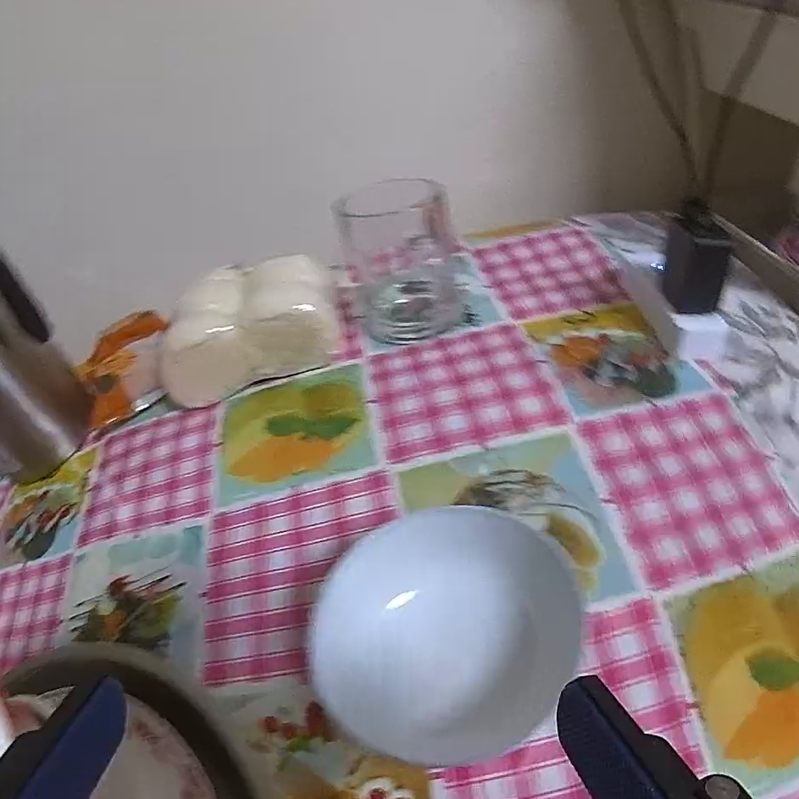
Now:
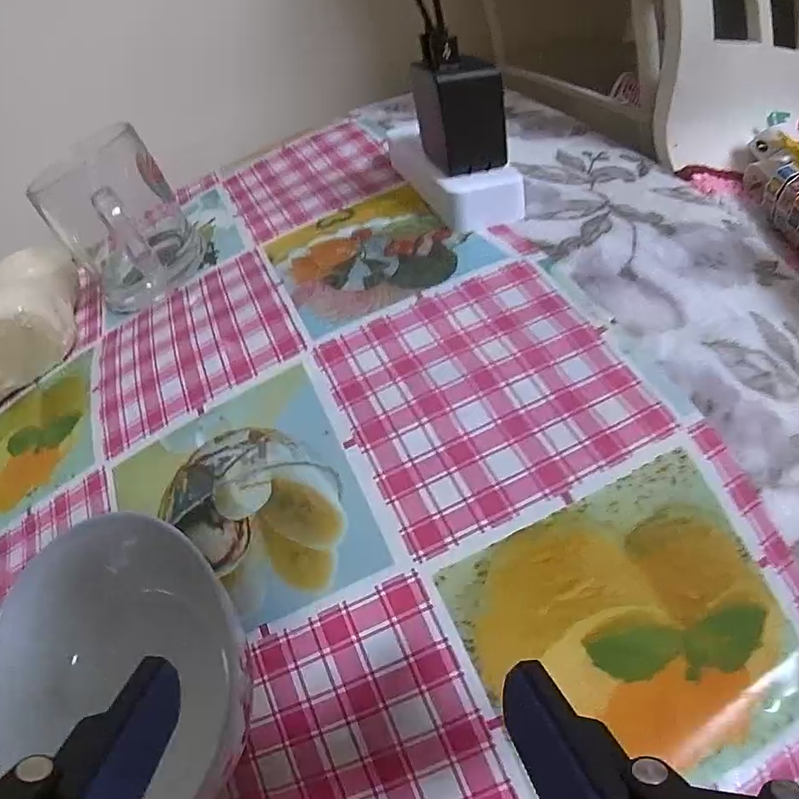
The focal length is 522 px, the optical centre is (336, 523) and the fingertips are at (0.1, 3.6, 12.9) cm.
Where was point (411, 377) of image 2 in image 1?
[647, 462]
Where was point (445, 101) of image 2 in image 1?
[694, 258]
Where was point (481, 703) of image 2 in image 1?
[686, 691]
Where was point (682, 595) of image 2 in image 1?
out of view
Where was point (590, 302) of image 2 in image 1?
[763, 436]
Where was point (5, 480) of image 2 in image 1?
[262, 455]
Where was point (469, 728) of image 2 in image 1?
[676, 707]
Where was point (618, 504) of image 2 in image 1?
[773, 577]
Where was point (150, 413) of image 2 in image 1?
[435, 437]
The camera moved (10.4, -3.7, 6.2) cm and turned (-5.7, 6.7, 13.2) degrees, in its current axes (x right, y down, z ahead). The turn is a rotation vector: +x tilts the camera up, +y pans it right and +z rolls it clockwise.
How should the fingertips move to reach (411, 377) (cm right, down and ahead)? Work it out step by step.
Same point in image 1: (647, 462)
Lens distortion: too large to triangulate
Estimated depth ~ 21.8 cm
Right of the camera ~ 3.2 cm
Down from the camera ~ -6.3 cm
From the fingertips = (right, down, depth) - fingertips = (3.2, -6.3, 21.8) - (0.1, 3.6, 12.9) = (3.1, -9.9, 8.9) cm
Between the fingers? no
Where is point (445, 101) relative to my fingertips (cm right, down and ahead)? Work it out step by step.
Same point in image 1: (694, 258)
Lens distortion: too large to triangulate
Estimated depth ~ 18.9 cm
Right of the camera ~ 5.3 cm
Down from the camera ~ -20.7 cm
From the fingertips = (right, down, depth) - fingertips = (5.3, -20.7, 18.9) - (0.1, 3.6, 12.9) = (5.2, -24.3, 6.0) cm
Between the fingers? no
